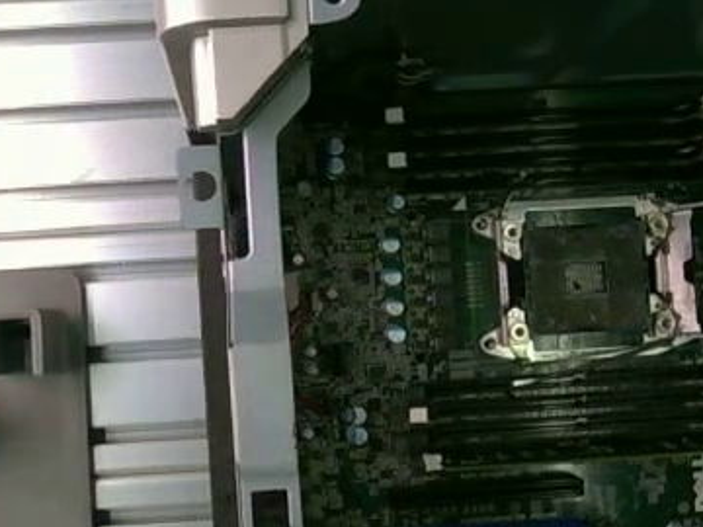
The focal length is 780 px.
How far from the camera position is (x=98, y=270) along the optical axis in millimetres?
368

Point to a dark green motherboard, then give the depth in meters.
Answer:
[414, 471], 0.361 meters

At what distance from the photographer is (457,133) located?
0.37 metres

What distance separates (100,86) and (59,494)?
20.0 cm

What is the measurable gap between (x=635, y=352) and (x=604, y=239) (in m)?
0.06

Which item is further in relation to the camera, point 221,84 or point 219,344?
point 219,344

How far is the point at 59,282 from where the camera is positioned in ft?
1.18

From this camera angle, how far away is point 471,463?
36.2 centimetres

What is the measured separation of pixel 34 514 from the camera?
1.146 ft

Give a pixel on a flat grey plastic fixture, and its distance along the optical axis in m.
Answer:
[26,490], 0.350 m

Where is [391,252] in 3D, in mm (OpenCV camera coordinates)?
(17, -5, 360)

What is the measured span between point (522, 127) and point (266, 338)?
0.22 m

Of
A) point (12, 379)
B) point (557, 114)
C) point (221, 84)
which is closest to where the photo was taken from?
point (221, 84)

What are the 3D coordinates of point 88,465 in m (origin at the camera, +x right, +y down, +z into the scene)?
(-0.126, 0.097, 0.356)

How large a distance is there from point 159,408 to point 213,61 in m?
0.20

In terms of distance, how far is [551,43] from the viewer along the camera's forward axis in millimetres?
319

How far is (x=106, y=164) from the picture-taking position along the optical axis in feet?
1.22

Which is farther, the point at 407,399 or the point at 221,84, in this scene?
the point at 407,399

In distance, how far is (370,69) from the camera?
0.33 metres
